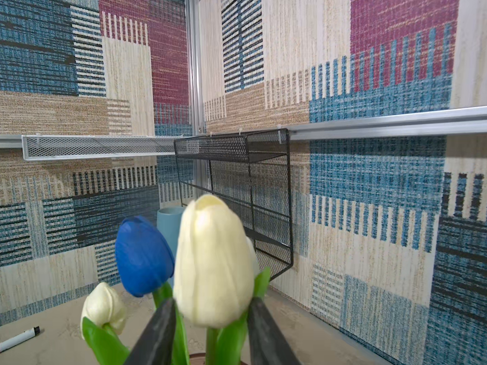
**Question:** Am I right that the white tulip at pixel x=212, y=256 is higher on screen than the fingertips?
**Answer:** yes

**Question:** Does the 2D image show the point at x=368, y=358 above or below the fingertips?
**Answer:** below

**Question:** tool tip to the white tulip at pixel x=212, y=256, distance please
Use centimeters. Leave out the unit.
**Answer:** 2.7

